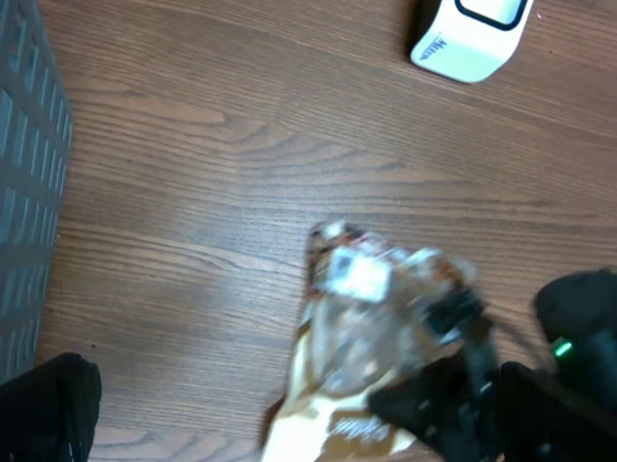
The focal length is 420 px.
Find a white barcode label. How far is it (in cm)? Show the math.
Pixel: (360, 271)
Opposite edges: (329, 268), (388, 282)
Apparent size = √((388 − 329)² + (282 − 268)²) = 61 px
Actual size ≈ 6.1 cm
Depth = focal length × actual size / apparent size = 420 × 6.1 / 61 = 42.0 cm
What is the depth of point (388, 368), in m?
0.40
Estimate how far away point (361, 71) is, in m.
0.42
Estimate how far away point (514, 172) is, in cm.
46.0
